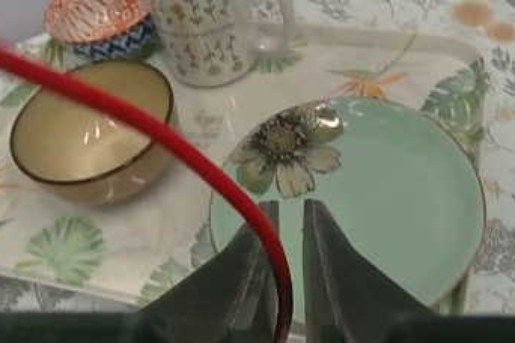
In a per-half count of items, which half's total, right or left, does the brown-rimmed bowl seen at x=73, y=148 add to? left
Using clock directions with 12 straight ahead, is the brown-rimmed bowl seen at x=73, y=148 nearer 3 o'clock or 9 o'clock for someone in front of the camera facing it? 3 o'clock
